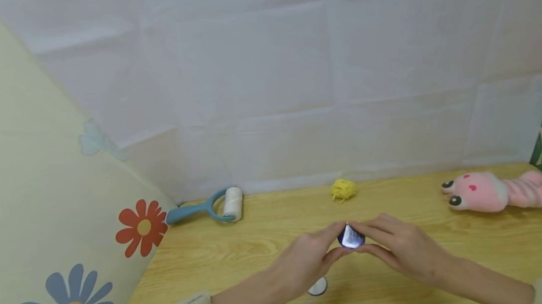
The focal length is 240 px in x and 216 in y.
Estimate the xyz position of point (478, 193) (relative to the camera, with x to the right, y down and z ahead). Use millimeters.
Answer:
(453, 101, 470)

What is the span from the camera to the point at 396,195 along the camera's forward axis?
1.957 ft

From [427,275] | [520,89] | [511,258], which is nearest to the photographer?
[427,275]

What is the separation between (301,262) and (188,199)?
20.77 inches

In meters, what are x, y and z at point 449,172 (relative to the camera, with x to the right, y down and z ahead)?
(0.500, 0.062, 0.616)

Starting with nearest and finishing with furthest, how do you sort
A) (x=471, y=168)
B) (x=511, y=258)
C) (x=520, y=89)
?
(x=511, y=258) → (x=520, y=89) → (x=471, y=168)

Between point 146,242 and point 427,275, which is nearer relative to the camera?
point 427,275

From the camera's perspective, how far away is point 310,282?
1.043ft

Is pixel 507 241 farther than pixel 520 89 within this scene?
No

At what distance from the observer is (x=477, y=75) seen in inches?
18.39

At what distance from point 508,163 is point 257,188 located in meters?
0.695

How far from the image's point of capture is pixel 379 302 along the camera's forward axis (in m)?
0.415

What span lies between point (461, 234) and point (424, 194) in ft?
0.452

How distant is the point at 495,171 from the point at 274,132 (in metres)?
0.606

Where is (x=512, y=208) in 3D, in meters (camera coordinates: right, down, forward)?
(0.541, 0.141, 0.472)

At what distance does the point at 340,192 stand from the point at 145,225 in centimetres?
49.0

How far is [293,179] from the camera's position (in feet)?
2.235

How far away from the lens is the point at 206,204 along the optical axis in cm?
69.1

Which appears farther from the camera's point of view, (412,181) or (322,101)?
(412,181)

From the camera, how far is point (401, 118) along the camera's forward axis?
0.541 meters

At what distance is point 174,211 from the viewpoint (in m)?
0.705

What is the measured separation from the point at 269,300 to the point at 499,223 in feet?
1.705

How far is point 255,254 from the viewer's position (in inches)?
22.01
